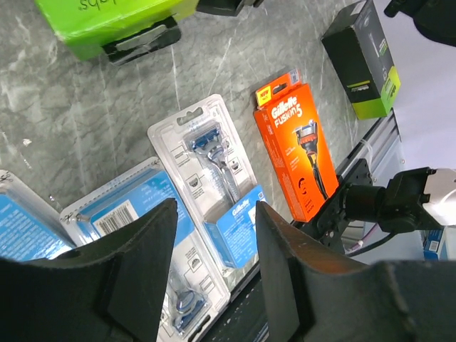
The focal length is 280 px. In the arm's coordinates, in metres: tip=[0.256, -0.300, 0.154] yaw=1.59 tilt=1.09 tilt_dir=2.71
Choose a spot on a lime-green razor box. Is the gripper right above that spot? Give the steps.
Lime-green razor box: at (87, 25)
Going straight down, the gripper lands at: (134, 197)
Gap right in the picture ~ -0.053 m
Gap up in the picture ~ 0.109 m
Picture right, in the arm's axes = (cos(yaw), sin(yaw)) = (cos(1.59), sin(1.59)) = (-0.019, 1.000)
Picture up, in the arm's axes = (-sin(yaw), cos(yaw)) = (-1.000, -0.019)
Move = gap right * picture right + gap up * picture up = -0.053 * (-0.019, 1.000) + 0.109 * (-1.000, -0.019) = (-0.108, -0.055) m
Goal = tip + move = (0.256, -0.300) + (-0.108, -0.055) = (0.148, -0.355) m
Length of the move = sqrt((-0.108)**2 + (-0.055)**2) = 0.121 m
Lined up (within 0.02 m)? 0.121 >= 0.02, so no
